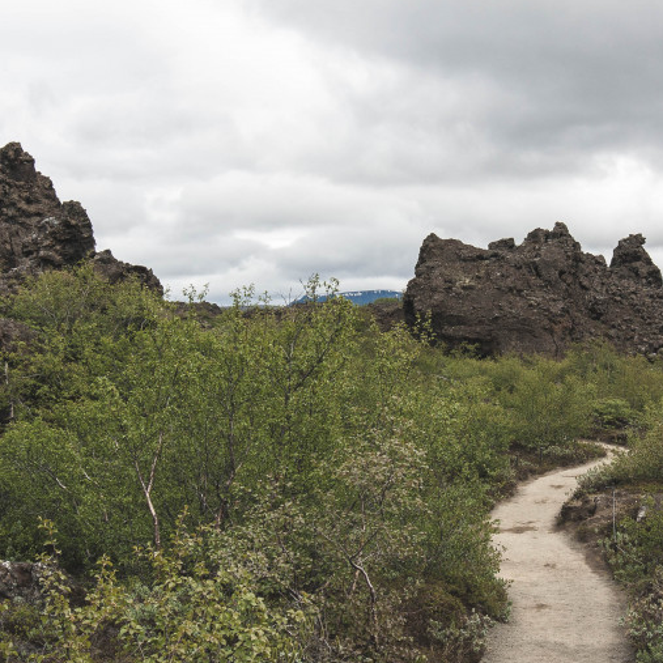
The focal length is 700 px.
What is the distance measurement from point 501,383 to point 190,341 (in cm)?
4285

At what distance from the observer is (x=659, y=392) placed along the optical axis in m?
51.6

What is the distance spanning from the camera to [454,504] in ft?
56.2

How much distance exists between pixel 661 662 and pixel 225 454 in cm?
941

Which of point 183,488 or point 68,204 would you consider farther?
point 68,204

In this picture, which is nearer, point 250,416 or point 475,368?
point 250,416

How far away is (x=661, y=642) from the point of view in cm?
1277

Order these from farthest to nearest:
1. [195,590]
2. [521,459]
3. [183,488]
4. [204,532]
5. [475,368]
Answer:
[475,368]
[521,459]
[183,488]
[204,532]
[195,590]

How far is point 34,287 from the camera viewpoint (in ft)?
146

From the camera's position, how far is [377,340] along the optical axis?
55.5 ft

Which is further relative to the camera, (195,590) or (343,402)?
(343,402)

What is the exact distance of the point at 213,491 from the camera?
1464 centimetres

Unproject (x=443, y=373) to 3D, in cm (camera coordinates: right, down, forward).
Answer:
(773, 289, 4697)

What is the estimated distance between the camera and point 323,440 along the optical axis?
14.6 metres

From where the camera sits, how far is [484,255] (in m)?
76.6

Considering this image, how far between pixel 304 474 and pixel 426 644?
14.1ft

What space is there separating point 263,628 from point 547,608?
42.7ft

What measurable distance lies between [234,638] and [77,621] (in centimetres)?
258

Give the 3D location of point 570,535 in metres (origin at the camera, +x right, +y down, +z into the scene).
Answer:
(8.52, 7.28, 24.00)

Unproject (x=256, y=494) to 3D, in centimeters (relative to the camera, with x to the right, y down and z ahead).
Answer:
(-127, 287, 1232)

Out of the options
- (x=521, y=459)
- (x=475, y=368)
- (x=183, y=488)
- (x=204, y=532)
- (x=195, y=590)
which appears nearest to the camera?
(x=195, y=590)

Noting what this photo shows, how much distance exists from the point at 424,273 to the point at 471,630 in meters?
62.5

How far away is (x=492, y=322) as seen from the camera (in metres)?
70.6
